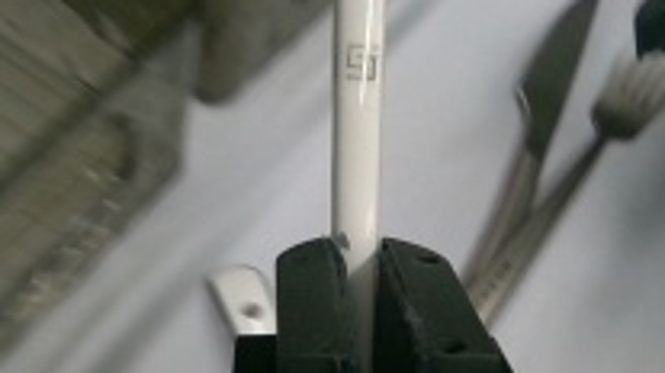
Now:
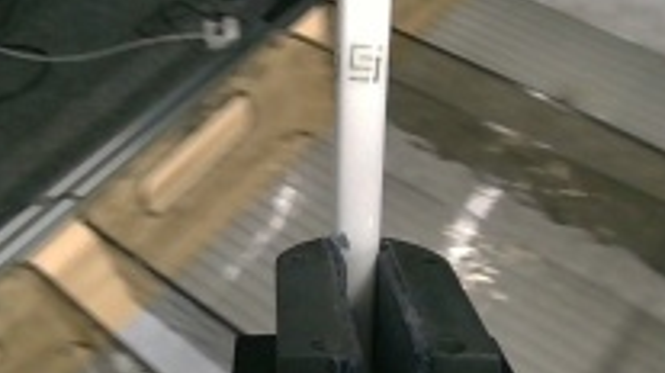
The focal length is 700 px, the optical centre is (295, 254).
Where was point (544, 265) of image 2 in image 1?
[3, 50]
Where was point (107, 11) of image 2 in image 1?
out of view
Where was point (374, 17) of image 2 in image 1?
moved
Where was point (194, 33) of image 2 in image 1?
out of view
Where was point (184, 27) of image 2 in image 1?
out of view
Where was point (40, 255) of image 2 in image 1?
out of view
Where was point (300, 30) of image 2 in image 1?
out of view
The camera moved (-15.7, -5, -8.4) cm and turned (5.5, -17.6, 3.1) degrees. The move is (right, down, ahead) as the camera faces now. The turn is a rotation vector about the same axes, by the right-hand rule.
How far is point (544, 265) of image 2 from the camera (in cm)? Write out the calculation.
Match in image 1: (3, 50)
Lens distortion: small
Corrected for the turn = (3, 50) rotated by (-5.5, 17.6, -3.1) degrees = (229, 143)
Shift in x = 229 - 544 = -315 px
Pixels from centre = 229 - 295 = -66 px
Depth = (focal length * move right - pixels from centre * move ahead) / shift = (700 * (-15.7) - (-66) * (-8.4)) / (-315) = (-10990 - 554.4) / (-315) = -11544.4 / (-315) = 36.6 cm
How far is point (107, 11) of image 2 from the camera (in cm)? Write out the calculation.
Match in image 1: out of view, so can't triangulate
Estimated depth ≈ 162.0 cm
